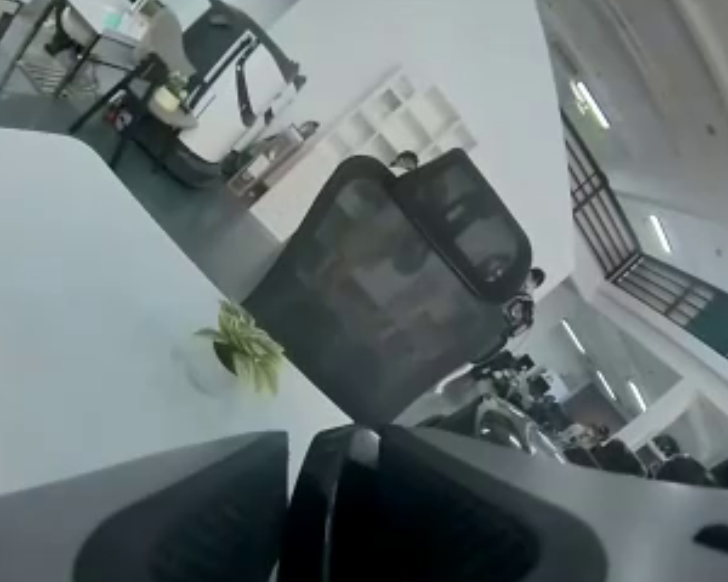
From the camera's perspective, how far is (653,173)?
205.36 inches

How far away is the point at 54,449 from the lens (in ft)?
0.564

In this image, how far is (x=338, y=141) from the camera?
305.6 cm

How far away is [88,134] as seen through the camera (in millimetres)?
1559

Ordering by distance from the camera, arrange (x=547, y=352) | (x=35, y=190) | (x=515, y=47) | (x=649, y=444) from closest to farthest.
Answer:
(x=35, y=190), (x=515, y=47), (x=649, y=444), (x=547, y=352)

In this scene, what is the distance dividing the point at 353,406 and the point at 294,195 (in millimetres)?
2415

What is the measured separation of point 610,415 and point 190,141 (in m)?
5.832

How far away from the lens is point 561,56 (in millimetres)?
5161

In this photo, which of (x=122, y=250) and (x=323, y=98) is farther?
(x=323, y=98)

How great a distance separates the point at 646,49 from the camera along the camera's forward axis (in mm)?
4083

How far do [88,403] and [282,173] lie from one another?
2.910m

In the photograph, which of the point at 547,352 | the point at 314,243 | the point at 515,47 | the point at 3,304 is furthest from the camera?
the point at 547,352

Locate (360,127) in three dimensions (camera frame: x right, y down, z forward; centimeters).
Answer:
(-1.6, -143.6, 302.0)

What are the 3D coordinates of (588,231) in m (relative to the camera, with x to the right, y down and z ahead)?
(3.306, -0.797, 4.961)

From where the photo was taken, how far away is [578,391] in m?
5.046

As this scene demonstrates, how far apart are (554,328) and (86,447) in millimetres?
6097

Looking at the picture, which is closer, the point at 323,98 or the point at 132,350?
the point at 132,350

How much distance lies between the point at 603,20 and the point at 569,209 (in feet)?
12.026

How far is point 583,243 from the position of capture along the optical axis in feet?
16.428

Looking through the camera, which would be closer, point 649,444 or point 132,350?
point 132,350

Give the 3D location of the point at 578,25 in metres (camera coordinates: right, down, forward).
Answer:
(3.633, -4.185, 4.660)

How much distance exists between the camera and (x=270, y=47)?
1.821 meters

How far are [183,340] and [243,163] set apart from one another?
277.3 cm
